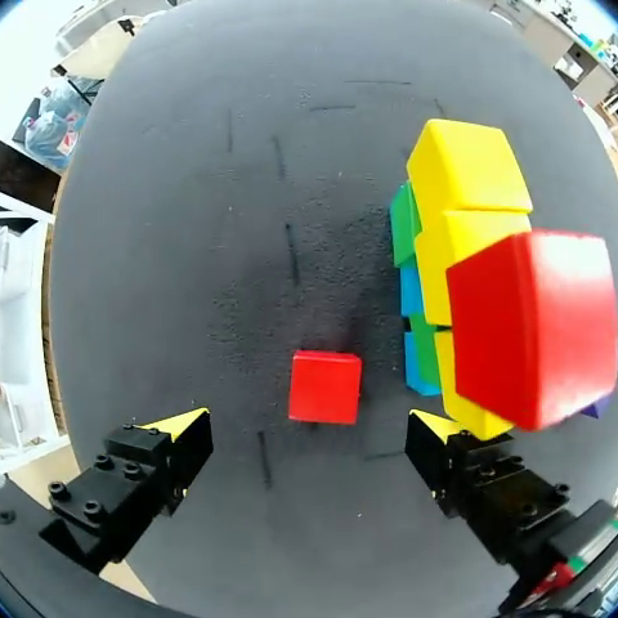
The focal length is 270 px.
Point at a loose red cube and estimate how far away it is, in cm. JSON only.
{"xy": [323, 388], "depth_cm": 11.8}
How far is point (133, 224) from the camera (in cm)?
15.5
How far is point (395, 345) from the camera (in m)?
0.15
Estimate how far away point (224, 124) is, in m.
0.16
